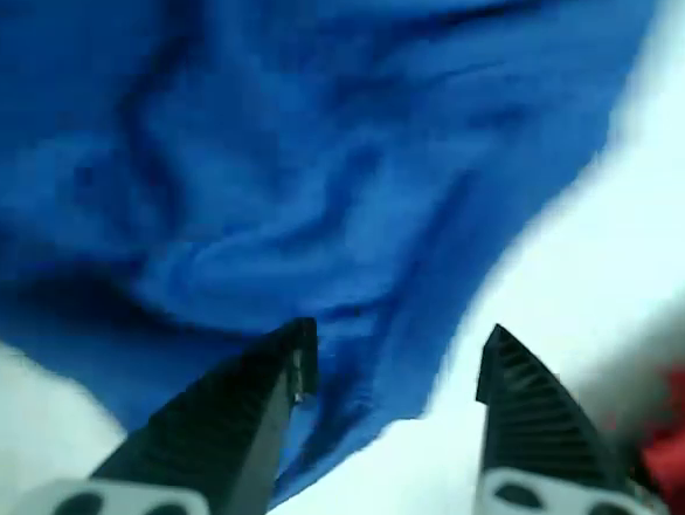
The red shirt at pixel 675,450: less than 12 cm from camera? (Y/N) N
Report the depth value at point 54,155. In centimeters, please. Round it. 16 cm
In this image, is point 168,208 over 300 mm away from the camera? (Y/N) N
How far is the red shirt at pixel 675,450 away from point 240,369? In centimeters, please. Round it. 15 cm
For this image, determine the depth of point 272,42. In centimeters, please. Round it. 15 cm
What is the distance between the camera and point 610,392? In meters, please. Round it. 0.20 m
